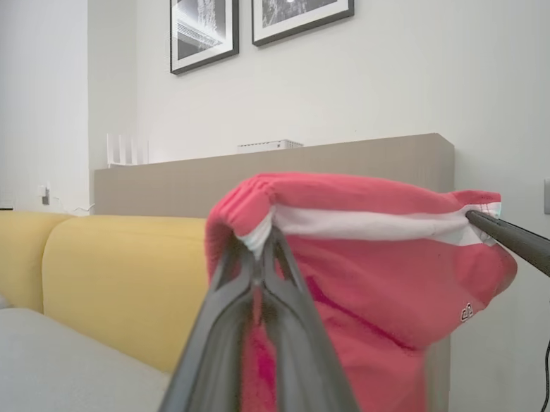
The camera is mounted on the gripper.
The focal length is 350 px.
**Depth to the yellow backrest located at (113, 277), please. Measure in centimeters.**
98.1 centimeters.

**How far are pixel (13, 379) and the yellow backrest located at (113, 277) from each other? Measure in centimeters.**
35.4 centimeters.

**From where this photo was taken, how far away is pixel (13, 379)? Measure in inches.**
26.4 inches.

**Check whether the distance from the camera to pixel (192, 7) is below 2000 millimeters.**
Yep.

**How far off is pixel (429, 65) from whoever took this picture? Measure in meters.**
1.019 meters.

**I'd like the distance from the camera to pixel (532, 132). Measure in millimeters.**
891 millimeters.

